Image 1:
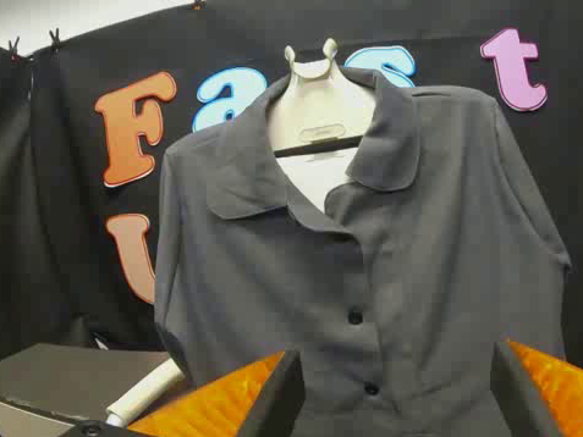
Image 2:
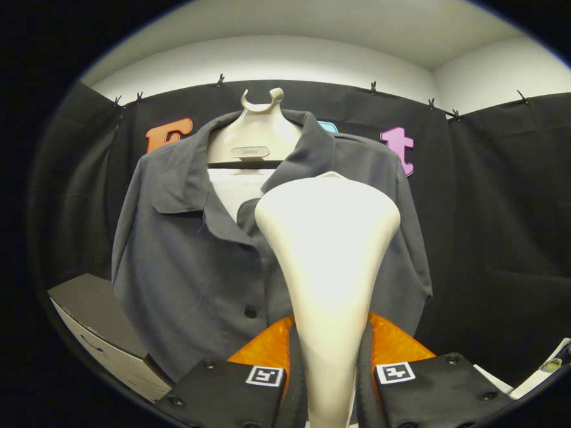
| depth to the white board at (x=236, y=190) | 246 millimetres |
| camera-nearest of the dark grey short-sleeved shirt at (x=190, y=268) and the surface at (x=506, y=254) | the dark grey short-sleeved shirt at (x=190, y=268) |
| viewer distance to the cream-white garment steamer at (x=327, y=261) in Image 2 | 109 millimetres |
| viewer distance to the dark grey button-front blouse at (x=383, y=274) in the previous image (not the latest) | 403 millimetres |
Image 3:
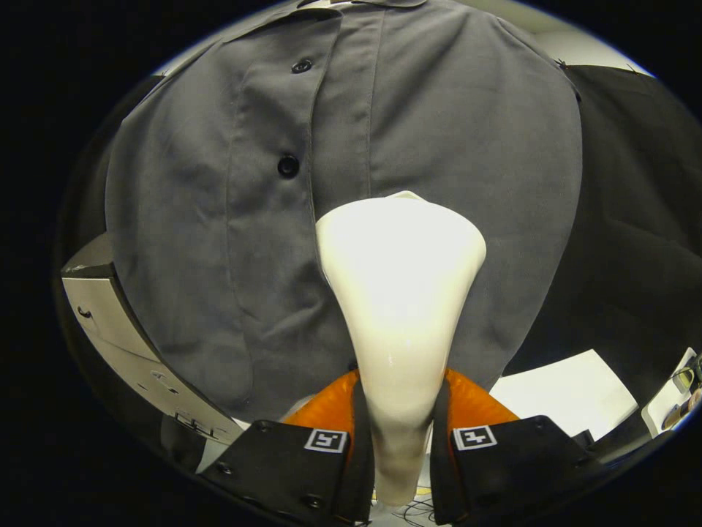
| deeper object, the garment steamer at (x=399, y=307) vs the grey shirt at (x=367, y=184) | the grey shirt |
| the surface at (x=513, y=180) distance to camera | 113 millimetres |
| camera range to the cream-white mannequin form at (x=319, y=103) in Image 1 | 454 millimetres |
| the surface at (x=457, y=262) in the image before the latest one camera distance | 788 millimetres |
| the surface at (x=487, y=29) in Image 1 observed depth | 977 millimetres |
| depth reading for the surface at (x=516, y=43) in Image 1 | 954 millimetres |
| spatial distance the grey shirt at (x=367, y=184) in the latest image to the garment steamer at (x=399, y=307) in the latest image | 82 millimetres |
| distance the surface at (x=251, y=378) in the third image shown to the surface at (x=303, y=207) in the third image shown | 165 millimetres |
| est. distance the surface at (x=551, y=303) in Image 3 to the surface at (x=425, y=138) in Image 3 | 1016 millimetres |
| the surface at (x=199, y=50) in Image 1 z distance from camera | 1139 millimetres |
